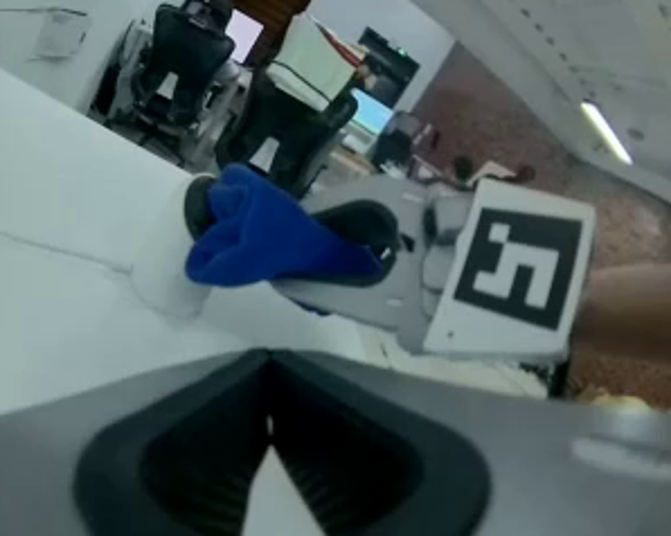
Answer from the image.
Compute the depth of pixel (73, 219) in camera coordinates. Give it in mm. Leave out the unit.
254
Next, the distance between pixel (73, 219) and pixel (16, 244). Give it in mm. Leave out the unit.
69
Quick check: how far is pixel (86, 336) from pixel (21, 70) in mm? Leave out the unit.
1216
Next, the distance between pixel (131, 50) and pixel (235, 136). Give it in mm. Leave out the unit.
1203
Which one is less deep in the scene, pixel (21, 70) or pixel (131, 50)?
pixel (21, 70)
